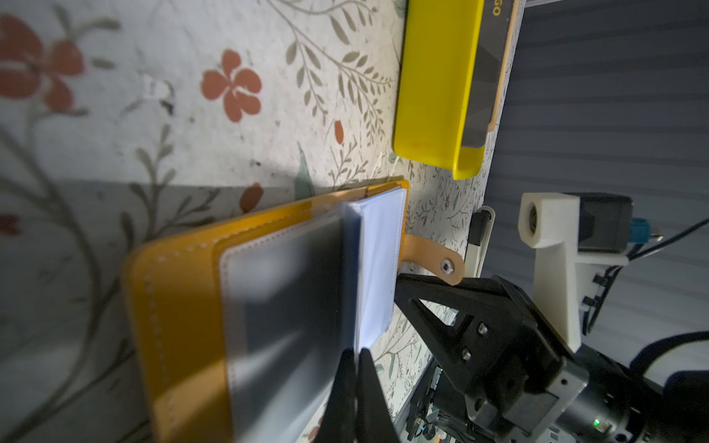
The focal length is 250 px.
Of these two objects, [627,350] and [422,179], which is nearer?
[422,179]

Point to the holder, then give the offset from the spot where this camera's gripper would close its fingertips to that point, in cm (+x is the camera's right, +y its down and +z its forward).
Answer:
(173, 306), offset (-4.1, -3.3, -3.7)

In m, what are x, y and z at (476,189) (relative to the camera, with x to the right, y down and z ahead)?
(0.234, -0.057, 0.479)

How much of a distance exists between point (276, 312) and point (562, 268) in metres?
0.164

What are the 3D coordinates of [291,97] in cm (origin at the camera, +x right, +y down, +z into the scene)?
(-2.2, -4.0, 8.5)

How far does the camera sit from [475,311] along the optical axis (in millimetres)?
165

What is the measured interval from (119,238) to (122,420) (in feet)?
0.143

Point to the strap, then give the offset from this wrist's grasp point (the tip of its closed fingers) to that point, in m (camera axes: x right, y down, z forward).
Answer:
(429,253), offset (0.053, -0.030, 0.079)

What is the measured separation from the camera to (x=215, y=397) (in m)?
0.070

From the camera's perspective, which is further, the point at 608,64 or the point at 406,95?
the point at 608,64

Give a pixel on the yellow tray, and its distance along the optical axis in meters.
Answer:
[433,96], 0.130 meters

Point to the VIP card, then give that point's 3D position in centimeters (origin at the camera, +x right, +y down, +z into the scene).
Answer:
(283, 306), at (-2.5, 2.8, 8.8)

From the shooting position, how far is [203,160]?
0.215 feet

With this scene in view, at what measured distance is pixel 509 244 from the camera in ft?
2.079

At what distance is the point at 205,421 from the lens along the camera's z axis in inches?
2.70

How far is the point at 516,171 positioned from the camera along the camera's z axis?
0.618 meters

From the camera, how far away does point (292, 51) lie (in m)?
0.082

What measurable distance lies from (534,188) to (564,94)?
205 mm

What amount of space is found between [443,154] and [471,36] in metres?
0.049

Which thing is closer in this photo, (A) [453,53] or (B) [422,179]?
(A) [453,53]

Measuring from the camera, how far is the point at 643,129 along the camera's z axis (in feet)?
1.636
